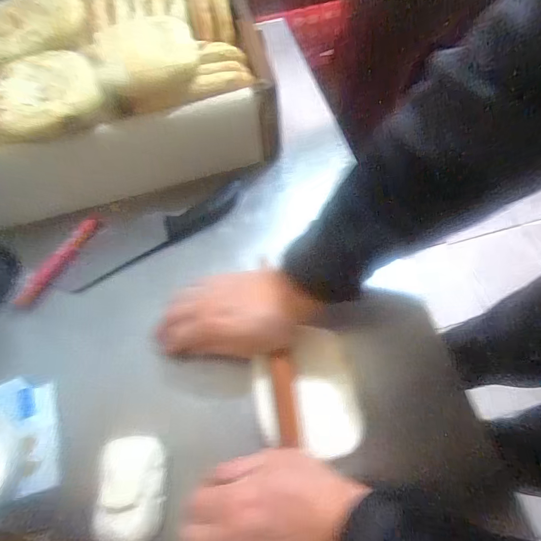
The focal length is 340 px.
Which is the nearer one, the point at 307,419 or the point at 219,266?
the point at 307,419

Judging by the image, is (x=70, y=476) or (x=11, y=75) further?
(x=11, y=75)

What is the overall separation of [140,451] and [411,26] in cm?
92.2

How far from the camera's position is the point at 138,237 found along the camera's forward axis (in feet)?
1.453

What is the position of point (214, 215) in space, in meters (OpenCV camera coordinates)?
(-0.074, -0.073, 0.453)

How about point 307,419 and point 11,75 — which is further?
point 11,75

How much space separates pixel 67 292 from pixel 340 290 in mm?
335

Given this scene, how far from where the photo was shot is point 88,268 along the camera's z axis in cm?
43.1

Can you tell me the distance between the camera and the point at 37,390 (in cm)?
37.4

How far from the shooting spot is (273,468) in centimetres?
28.1

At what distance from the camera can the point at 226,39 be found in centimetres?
49.5

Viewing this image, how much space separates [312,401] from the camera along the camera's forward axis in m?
0.355

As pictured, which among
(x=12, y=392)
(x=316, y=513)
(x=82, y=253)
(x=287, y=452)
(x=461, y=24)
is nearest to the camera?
(x=316, y=513)

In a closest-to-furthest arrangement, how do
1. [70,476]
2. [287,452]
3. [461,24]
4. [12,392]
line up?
1. [287,452]
2. [70,476]
3. [12,392]
4. [461,24]

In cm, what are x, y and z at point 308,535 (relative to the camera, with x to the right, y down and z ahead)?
(2.8, 19.7, 25.5)

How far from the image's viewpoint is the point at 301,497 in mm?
267

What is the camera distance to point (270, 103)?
0.417 m

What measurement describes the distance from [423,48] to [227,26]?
0.531 meters

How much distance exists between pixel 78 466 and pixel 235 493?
0.172 m

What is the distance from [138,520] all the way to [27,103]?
416 millimetres

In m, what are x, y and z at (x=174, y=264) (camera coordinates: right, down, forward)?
(-0.125, -0.008, 0.445)

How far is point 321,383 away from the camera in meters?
0.360
